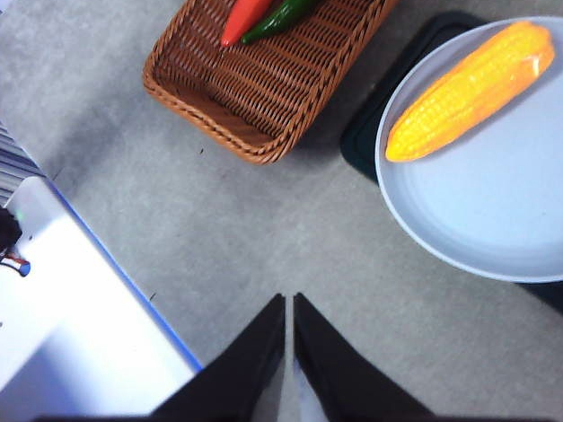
- the brown wicker basket seen at (262, 83) → point (211, 141) length: 8.1 centimetres
- distance point (189, 366) to the flat black tray seen at (362, 128): 26.8 centimetres
- viewer distance to the red pepper seen at (244, 16): 40.3 centimetres
- 3D distance between the red pepper seen at (244, 16) and the green pepper seen at (285, 13): 4.2 centimetres
- point (195, 262) z distance from camera: 40.1 centimetres
- nearer item, point (359, 37) vs point (189, 366): Point (359, 37)
- deeper object, the flat black tray seen at (362, 128) vs the yellow-orange corn seen at (470, 88): The flat black tray
